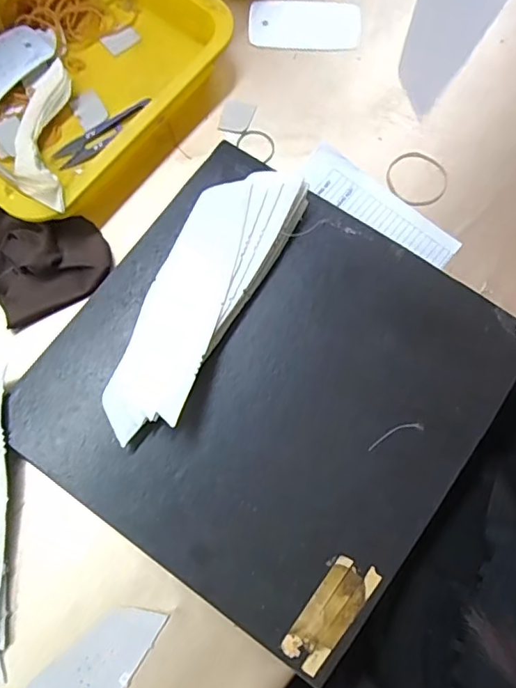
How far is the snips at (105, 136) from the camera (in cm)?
46.1
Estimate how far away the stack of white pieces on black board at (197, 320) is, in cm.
39.2
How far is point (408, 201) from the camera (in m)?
0.456
